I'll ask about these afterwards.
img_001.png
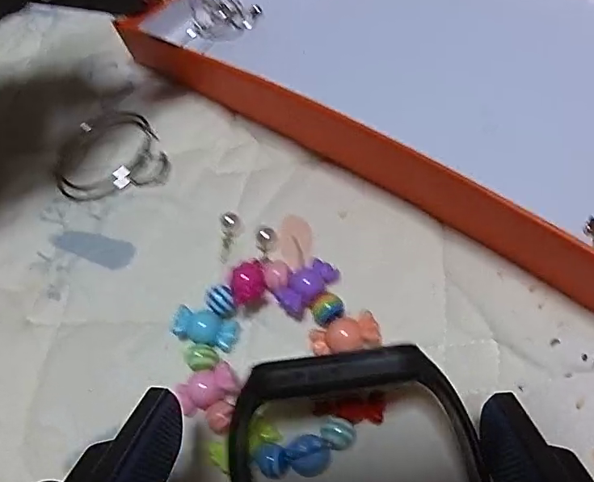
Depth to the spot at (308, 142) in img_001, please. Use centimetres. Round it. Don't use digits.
Nineteen centimetres

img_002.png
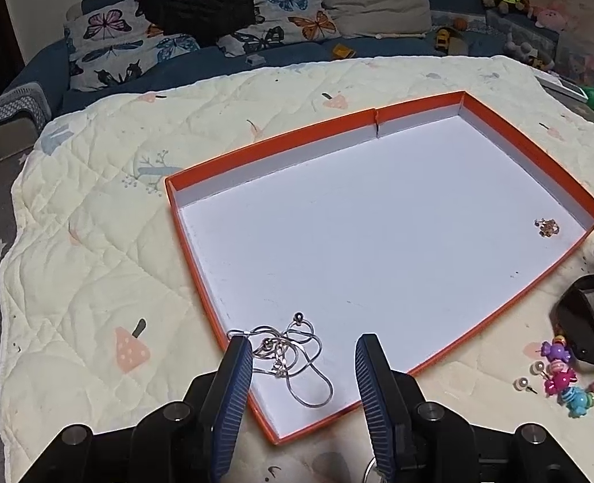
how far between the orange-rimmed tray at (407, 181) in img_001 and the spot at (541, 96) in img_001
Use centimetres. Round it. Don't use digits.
Eight centimetres

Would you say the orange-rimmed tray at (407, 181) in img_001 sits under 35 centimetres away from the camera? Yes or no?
Yes

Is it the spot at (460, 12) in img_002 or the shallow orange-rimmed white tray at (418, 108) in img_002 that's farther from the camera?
The spot at (460, 12) in img_002

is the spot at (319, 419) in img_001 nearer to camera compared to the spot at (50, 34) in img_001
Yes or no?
Yes

